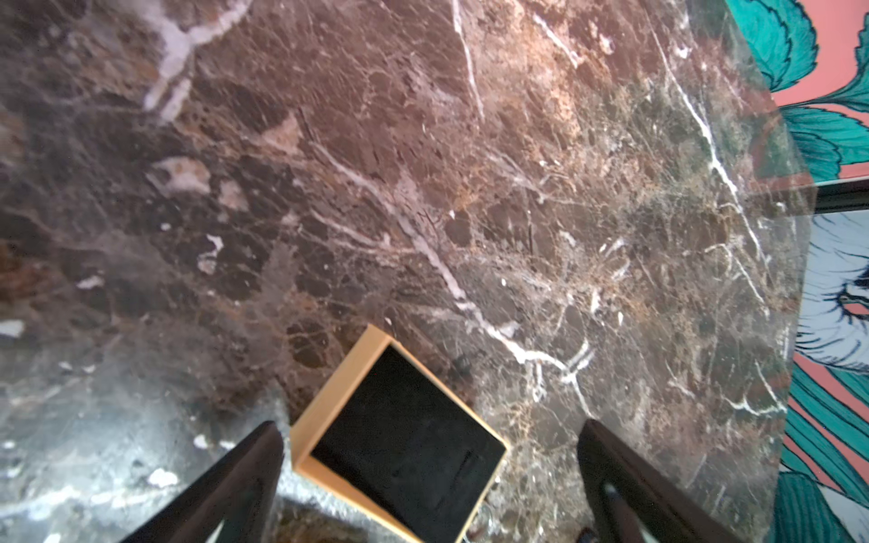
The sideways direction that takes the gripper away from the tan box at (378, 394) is right.
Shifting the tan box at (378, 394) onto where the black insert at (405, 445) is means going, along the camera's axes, 1.0 centimetres to the right, 1.9 centimetres down and 0.3 centimetres forward.
